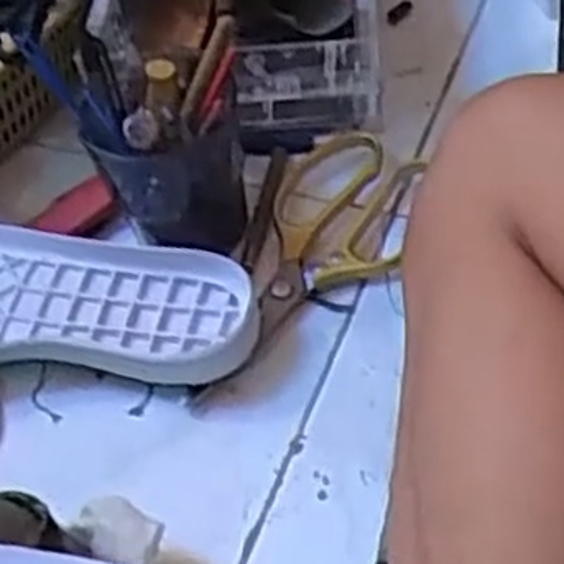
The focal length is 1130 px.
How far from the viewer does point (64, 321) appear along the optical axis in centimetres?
63.0

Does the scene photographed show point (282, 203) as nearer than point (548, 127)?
No

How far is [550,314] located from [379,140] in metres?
0.287

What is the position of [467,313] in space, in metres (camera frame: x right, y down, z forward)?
(0.078, 0.013, 0.472)

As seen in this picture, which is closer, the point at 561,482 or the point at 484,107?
the point at 561,482

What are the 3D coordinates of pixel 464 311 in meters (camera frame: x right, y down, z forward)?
(0.077, 0.012, 0.475)

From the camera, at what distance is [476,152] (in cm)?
50.2

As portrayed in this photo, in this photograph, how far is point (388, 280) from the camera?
0.644 m

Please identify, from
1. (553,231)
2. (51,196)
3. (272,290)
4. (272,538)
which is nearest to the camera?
(553,231)

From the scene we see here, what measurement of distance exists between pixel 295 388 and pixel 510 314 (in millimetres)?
180

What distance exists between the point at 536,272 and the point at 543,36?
33.2cm

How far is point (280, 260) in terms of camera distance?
0.651 meters

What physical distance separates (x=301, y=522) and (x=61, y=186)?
0.273 m

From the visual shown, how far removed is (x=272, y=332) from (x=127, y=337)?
7.7 cm

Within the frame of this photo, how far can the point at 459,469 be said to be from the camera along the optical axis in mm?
428

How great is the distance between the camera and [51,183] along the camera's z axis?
71.6 cm

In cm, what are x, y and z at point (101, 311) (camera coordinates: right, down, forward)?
(-9.9, 1.6, 63.3)

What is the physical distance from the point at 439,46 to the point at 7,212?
30.2 cm

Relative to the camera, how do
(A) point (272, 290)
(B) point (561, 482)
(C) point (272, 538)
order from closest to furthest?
(B) point (561, 482)
(C) point (272, 538)
(A) point (272, 290)

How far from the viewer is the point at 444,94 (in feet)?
2.416

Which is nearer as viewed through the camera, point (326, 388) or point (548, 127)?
point (548, 127)

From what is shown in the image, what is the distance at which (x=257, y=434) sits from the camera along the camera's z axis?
0.595 m

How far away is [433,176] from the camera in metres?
0.518
